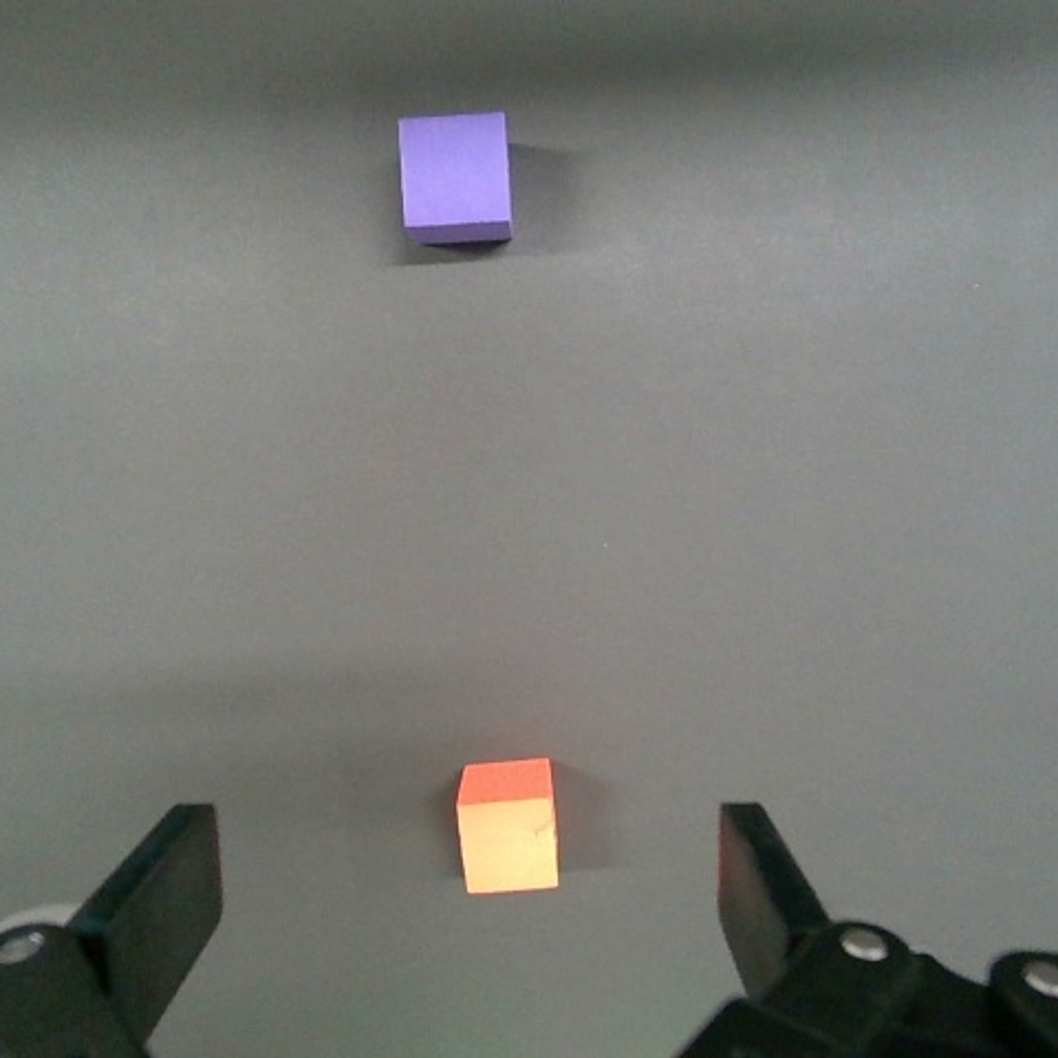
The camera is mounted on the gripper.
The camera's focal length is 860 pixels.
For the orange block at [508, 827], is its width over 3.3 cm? Yes.
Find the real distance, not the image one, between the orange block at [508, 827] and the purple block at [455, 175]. Roughly 40.1 cm in a straight line.
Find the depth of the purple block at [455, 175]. It's roughly 48.4 cm from the lens.
